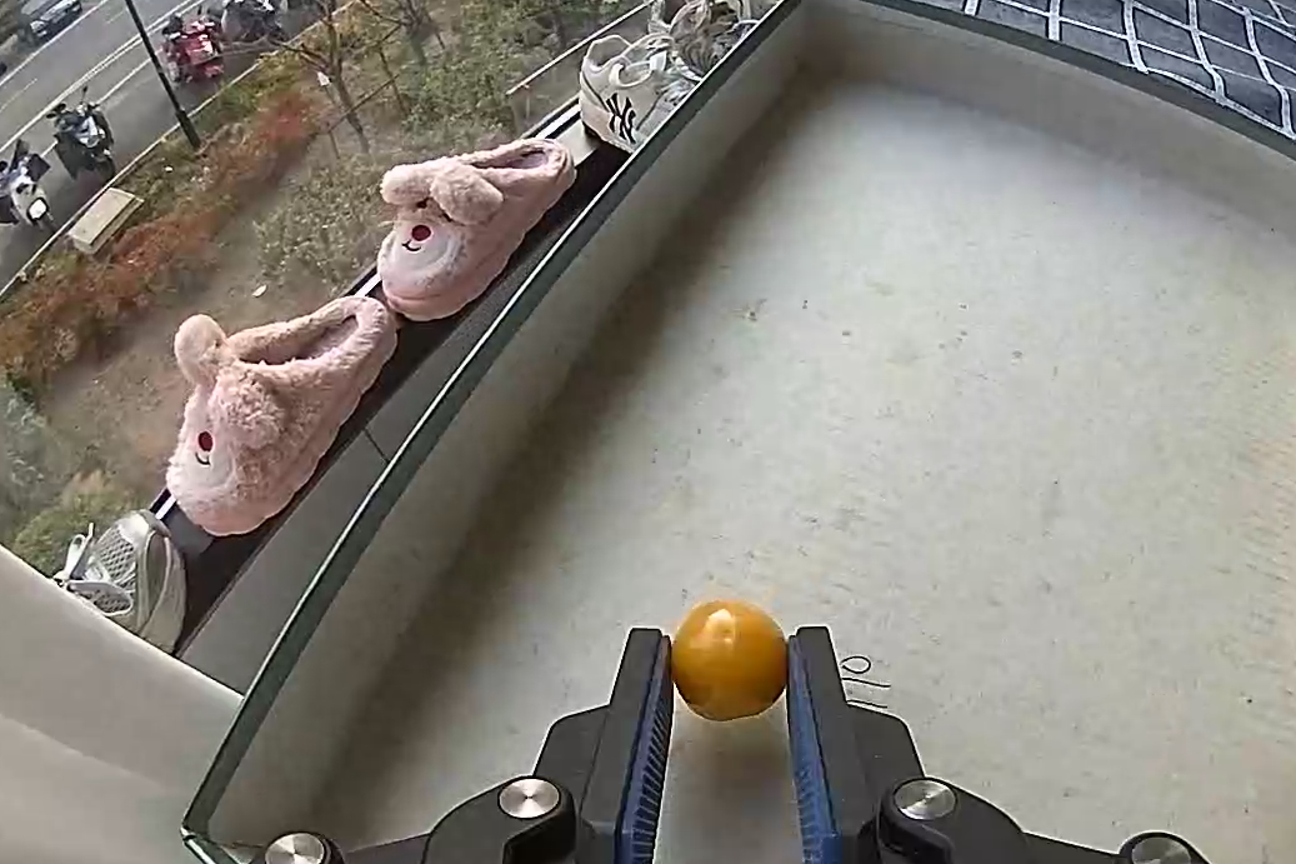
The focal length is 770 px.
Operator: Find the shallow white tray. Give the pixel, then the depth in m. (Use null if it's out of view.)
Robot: (974, 375), 0.17 meters
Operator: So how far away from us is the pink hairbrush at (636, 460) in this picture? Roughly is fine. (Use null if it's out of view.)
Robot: null
